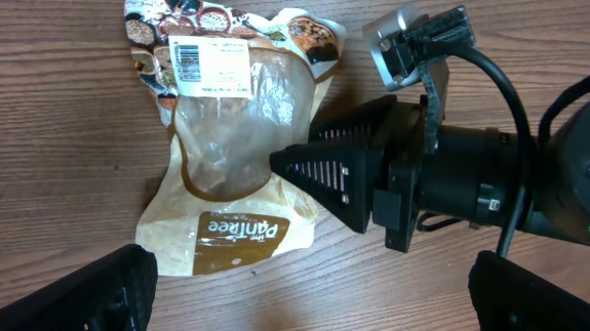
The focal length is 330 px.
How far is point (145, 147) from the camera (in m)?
0.27
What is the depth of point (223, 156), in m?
0.25
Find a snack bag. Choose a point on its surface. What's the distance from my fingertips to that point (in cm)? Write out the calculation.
Where the fingertips would meet: pixel (307, 265), depth ~ 9.5 cm
Snack bag: pixel (234, 68), depth ~ 21.7 cm
Ahead = object depth - fingertip depth = 21.7 - 9.5 = 12.2 cm
Right of the fingertips ~ -4.9 cm
Down from the fingertips ~ -8.6 cm
Distance = sqrt(ahead**2 + right**2 + down**2) = sqrt(12.2**2 + (-4.9)**2 + (-8.6)**2) = 15.7 cm
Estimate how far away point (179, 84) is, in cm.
22.0
